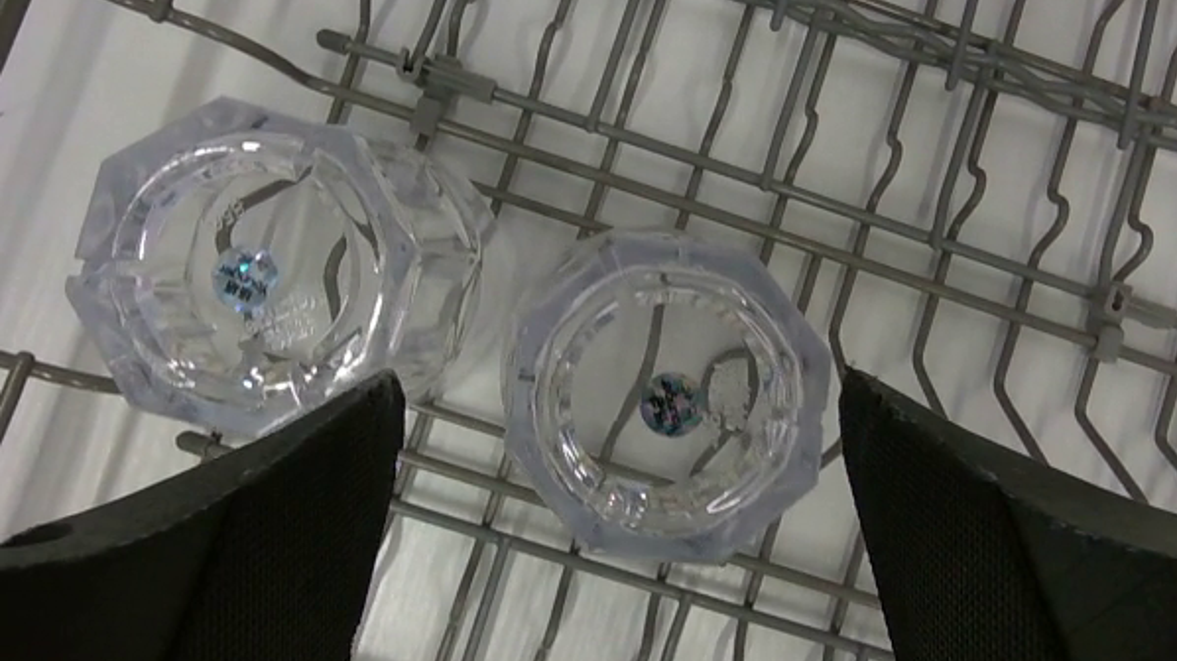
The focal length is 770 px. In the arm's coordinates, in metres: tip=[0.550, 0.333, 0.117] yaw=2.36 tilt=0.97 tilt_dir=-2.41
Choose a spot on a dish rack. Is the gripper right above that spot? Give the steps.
Dish rack: pixel (1069, 317)
Spot straight below the gripper: (596, 378)
Offset right in the image ≈ 0.158 m
Offset up in the image ≈ 0.018 m
Image right, in the arm's axes = (cos(yaw), sin(yaw)) = (cos(2.36), sin(2.36)) = (-0.710, 0.704)
Image up, in the arm's axes = (-sin(yaw), cos(yaw)) = (-0.704, -0.710)
Move = offset right · image right + offset up · image up = 0.158 · (-0.710, 0.704) + 0.018 · (-0.704, -0.710) = (-0.125, 0.098) m
New position = tip + move = (0.550, 0.333) + (-0.125, 0.098) = (0.425, 0.431) m
Distance to move = √((-0.125)² + 0.098²) = 0.159 m
Lined up (within 0.02 m)? 0.159 ≥ 0.02, so no
